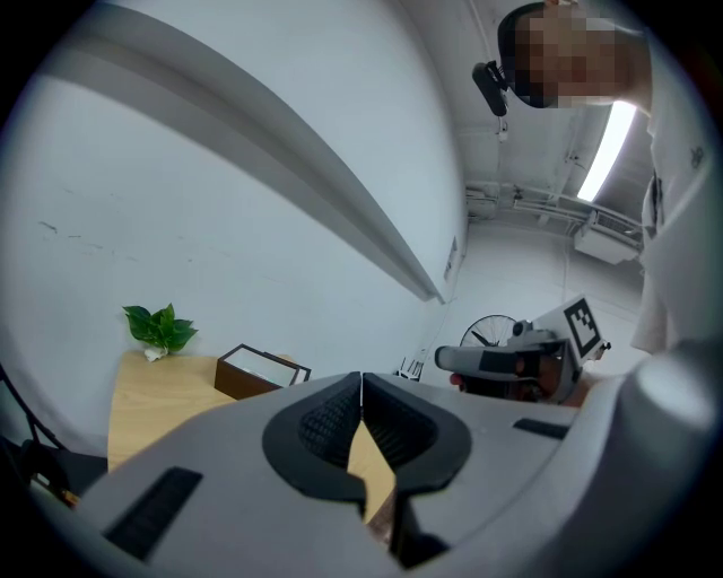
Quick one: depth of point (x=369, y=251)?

Depth: 38.5 inches.

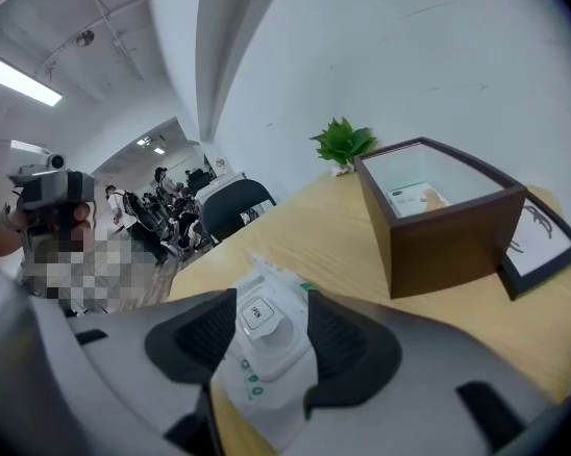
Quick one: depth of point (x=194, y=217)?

Depth: 81.8 inches.

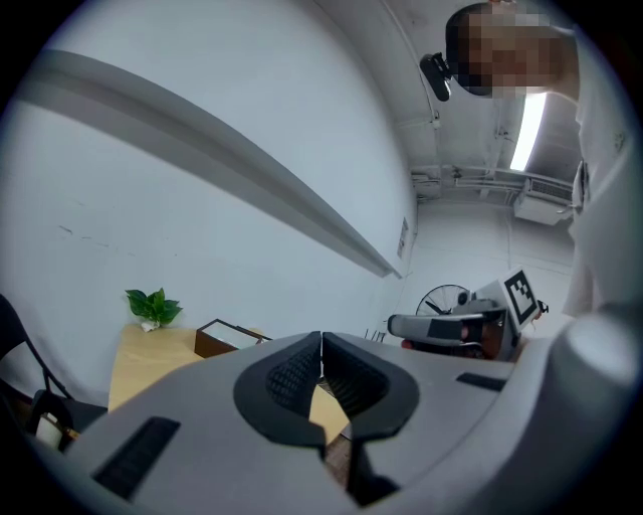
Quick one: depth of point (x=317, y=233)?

Depth: 38.7 inches.

